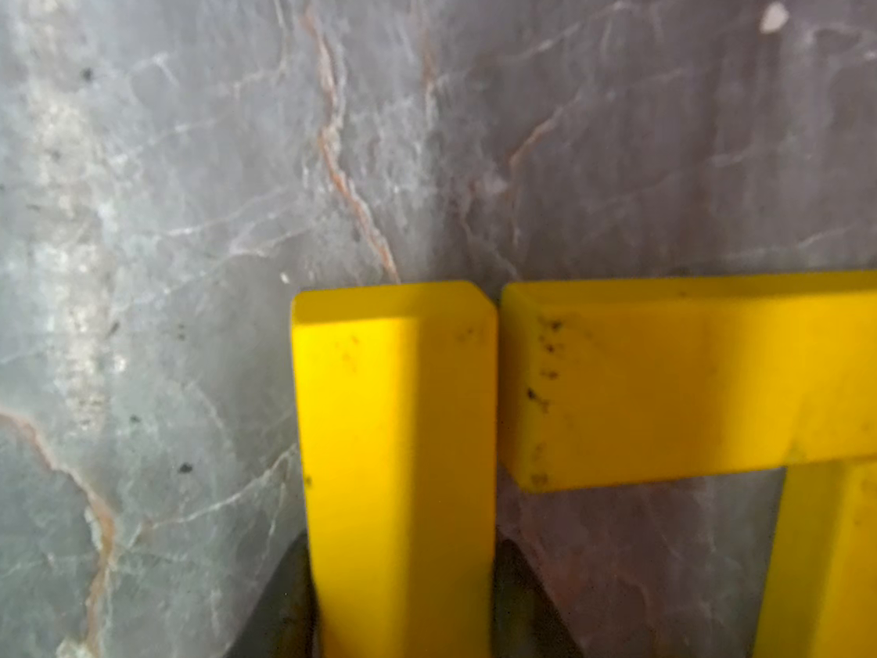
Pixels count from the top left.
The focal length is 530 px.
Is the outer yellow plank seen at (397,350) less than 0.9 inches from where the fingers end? Nope
